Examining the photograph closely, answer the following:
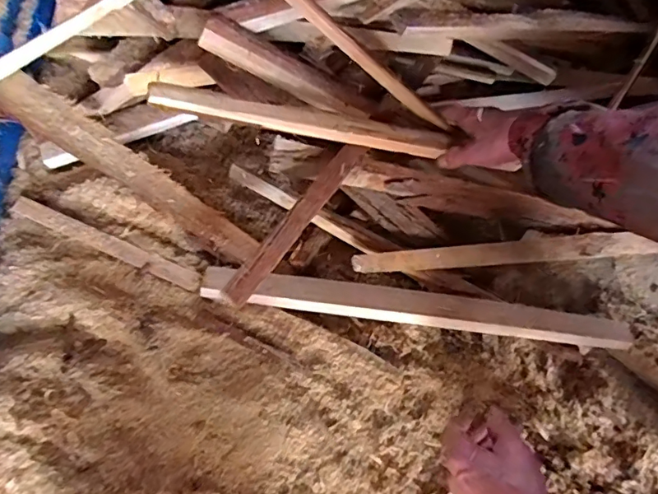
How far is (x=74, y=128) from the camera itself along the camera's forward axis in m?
0.579

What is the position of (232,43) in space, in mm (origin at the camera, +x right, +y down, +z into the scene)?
(-108, -228, 558)

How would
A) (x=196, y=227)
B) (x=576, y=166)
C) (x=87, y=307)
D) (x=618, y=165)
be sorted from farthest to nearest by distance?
(x=196, y=227), (x=87, y=307), (x=576, y=166), (x=618, y=165)

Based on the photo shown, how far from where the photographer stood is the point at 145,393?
0.502m

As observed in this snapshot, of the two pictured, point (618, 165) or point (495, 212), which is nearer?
point (618, 165)

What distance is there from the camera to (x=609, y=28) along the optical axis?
77.2 cm

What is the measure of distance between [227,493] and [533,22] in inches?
27.81

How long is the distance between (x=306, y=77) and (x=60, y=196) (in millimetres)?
334

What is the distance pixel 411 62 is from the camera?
0.748 m

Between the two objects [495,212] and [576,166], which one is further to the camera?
[495,212]

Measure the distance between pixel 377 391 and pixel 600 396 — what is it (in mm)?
274

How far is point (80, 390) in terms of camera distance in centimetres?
48.9

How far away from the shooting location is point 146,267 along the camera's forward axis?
574 mm

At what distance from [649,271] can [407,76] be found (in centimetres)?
44.5

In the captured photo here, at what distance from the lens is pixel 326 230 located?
623 millimetres

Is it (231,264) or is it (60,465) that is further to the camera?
(231,264)

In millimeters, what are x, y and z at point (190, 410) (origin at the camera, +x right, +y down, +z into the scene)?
(-141, 166, 507)

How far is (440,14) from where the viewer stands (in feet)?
2.114

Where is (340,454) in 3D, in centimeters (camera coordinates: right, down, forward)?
(1.2, 21.4, 51.2)

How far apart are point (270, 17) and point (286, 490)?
52.2 cm

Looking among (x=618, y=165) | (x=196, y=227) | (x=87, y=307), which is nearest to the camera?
(x=618, y=165)

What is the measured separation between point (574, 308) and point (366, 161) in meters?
0.339

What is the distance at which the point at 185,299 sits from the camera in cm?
56.4
